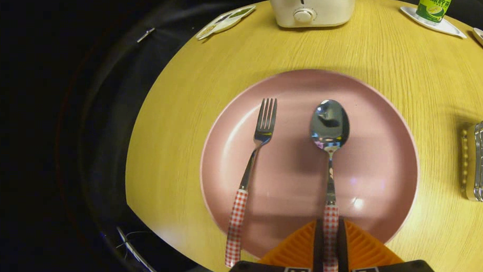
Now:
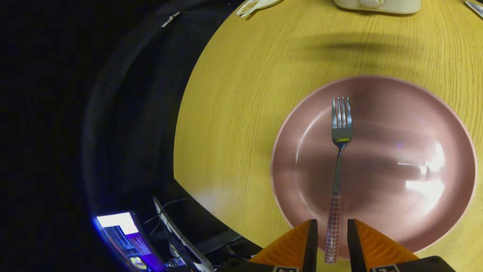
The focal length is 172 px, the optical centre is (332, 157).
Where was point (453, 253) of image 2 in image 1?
[431, 251]
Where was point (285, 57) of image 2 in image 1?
[226, 73]
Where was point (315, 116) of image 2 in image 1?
[243, 117]
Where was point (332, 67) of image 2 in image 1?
[263, 76]
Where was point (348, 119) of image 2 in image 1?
[273, 118]
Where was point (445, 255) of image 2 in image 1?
[424, 255]
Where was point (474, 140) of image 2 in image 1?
[406, 119]
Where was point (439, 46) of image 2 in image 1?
[362, 49]
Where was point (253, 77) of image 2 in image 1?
[197, 93]
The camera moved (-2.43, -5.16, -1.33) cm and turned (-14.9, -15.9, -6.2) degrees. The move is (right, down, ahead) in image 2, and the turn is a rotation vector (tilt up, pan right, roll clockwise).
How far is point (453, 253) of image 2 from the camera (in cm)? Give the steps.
Match in image 1: (431, 251)
Lens distortion: too large to triangulate
Depth ≈ 14.9 cm
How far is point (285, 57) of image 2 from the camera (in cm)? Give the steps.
Match in image 1: (226, 73)
Lens distortion: too large to triangulate
Depth ≈ 20.5 cm
